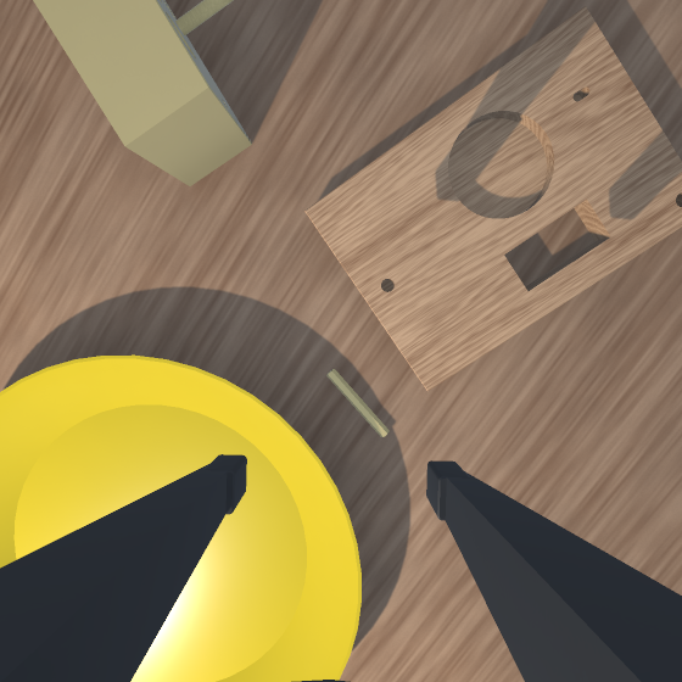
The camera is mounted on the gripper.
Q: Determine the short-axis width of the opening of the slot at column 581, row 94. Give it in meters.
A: Approx. 0.004 m
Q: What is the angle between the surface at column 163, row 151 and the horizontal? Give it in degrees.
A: Approx. 90°
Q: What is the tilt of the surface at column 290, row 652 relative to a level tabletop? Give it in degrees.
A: Approx. 38°
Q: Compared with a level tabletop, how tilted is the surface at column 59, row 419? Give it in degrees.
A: Approx. 38°
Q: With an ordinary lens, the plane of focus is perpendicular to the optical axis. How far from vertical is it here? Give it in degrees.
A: Approx. 83°
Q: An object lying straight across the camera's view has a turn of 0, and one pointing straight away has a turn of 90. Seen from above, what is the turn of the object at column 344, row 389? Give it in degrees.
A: Approx. 49°
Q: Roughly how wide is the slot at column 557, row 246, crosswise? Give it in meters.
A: Approx. 0.022 m
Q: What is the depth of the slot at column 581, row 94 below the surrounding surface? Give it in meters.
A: Approx. 0.008 m
